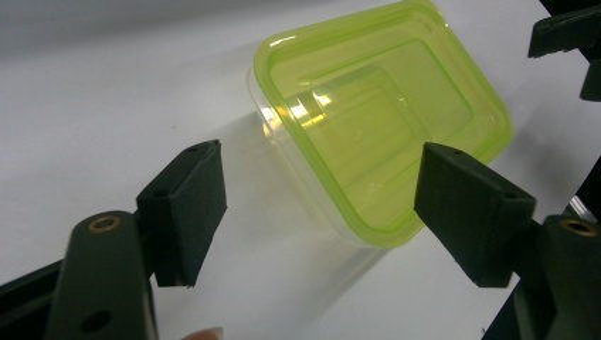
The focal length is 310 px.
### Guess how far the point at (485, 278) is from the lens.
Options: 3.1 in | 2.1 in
3.1 in

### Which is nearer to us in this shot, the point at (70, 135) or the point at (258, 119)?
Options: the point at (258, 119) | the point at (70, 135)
the point at (70, 135)

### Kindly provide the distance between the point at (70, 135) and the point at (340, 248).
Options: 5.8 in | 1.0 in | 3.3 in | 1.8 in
5.8 in

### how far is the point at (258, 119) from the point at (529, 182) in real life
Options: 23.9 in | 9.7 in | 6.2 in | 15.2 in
9.7 in

